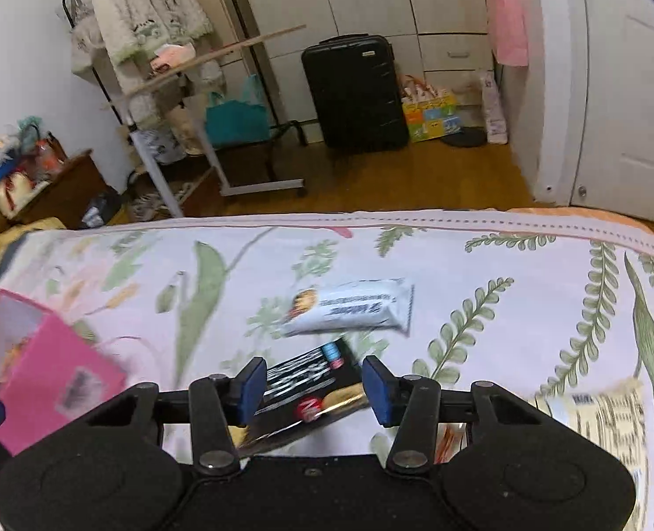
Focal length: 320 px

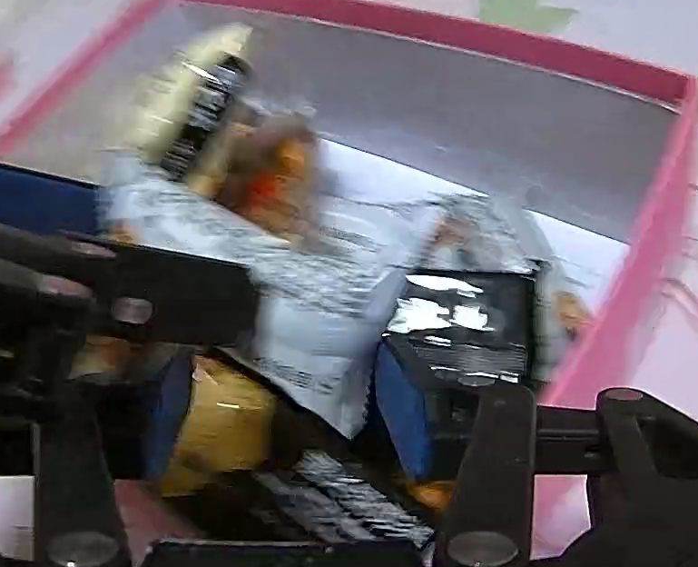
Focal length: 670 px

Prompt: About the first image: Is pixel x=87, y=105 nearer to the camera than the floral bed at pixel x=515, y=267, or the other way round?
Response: the floral bed at pixel x=515, y=267

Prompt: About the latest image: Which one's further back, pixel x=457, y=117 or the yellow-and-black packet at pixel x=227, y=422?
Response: pixel x=457, y=117

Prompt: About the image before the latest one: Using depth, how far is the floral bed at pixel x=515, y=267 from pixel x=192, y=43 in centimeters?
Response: approximately 165.9 cm

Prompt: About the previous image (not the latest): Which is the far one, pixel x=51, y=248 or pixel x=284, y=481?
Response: pixel x=51, y=248

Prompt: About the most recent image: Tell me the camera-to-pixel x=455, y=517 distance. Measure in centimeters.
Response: approximately 6.8 cm

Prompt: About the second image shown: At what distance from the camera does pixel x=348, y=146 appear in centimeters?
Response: approximately 38.2 cm

